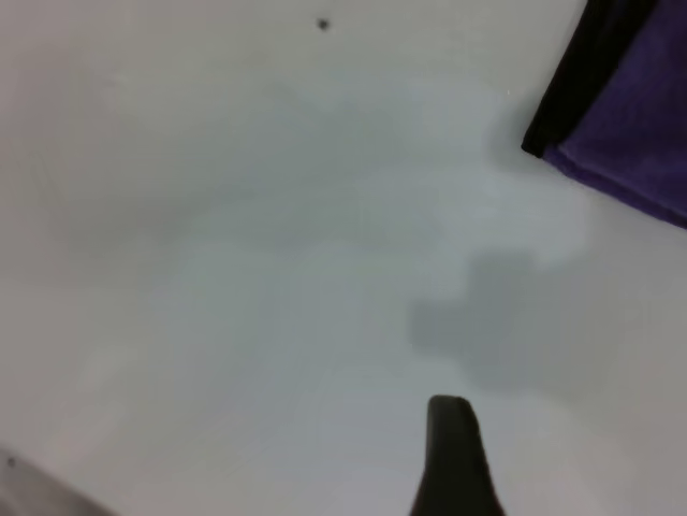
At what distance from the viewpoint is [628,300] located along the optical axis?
248 mm

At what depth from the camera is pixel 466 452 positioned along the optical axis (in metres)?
0.101

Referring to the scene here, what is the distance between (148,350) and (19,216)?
0.086 metres

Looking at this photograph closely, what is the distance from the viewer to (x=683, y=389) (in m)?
0.247

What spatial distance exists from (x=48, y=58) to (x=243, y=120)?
0.309ft

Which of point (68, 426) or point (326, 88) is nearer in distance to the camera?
point (326, 88)

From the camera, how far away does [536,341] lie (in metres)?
0.257

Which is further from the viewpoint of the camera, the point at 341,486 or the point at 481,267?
the point at 341,486

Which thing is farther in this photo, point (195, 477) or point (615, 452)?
point (195, 477)

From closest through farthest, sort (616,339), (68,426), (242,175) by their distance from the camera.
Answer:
(616,339)
(242,175)
(68,426)

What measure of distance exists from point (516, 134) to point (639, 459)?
13.3 cm

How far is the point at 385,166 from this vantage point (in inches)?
10.35

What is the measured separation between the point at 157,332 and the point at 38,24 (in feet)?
0.478

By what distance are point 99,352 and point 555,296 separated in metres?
0.201

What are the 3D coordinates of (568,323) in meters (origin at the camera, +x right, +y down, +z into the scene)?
(0.089, 0.023, 0.254)

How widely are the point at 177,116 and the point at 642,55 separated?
0.181m

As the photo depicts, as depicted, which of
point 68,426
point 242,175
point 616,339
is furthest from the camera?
point 68,426

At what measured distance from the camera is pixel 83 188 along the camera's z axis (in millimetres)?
294

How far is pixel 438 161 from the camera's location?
0.258 meters

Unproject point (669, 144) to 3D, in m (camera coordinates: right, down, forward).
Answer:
(0.113, -0.041, 0.225)

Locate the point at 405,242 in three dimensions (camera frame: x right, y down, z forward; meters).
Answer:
(0.027, -0.009, 0.264)

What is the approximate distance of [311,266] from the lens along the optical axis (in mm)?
274

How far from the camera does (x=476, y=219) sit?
257mm
